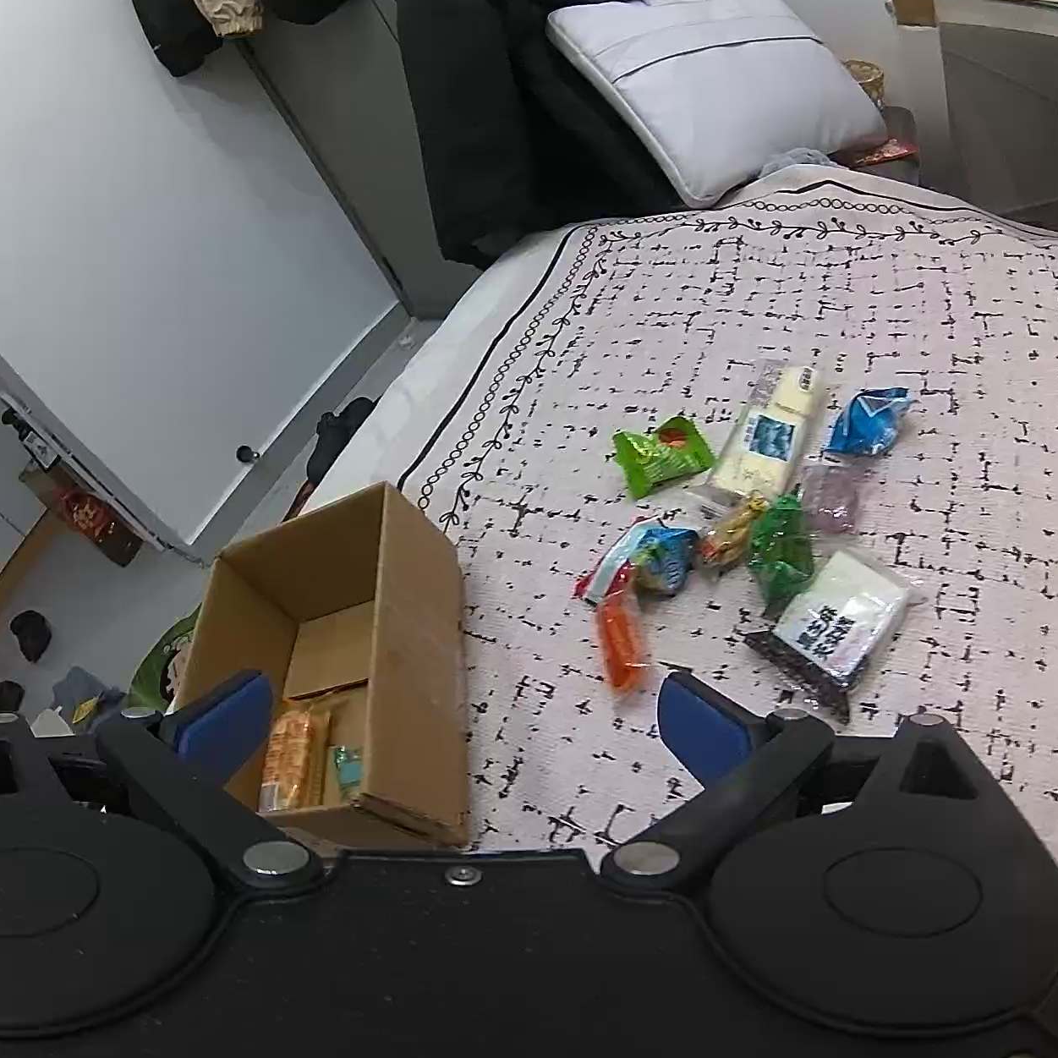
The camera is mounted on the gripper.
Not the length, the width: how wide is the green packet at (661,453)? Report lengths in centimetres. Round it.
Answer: 4 cm, roughly.
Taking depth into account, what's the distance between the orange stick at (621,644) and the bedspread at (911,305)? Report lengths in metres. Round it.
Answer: roughly 0.35 m
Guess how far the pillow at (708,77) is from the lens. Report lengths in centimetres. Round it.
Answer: That's 52 cm.
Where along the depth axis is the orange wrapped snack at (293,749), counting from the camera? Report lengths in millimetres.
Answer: Roughly 372 mm.
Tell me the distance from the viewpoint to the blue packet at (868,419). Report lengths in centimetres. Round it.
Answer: About 31 cm.
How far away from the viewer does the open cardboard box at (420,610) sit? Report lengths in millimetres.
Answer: 348 mm.
